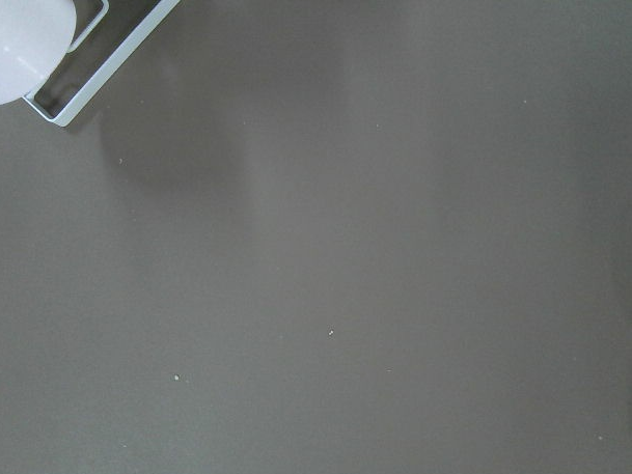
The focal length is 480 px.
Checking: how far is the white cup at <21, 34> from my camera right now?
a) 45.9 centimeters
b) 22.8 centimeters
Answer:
b
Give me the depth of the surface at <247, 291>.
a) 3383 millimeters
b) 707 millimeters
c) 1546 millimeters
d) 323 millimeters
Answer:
d
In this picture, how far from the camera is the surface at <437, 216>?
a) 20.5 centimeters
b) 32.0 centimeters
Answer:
b
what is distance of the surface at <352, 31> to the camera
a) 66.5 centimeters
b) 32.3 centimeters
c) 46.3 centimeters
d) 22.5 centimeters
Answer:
b
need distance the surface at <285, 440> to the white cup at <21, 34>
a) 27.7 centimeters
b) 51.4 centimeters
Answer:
a
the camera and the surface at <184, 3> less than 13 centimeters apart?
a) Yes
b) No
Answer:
b
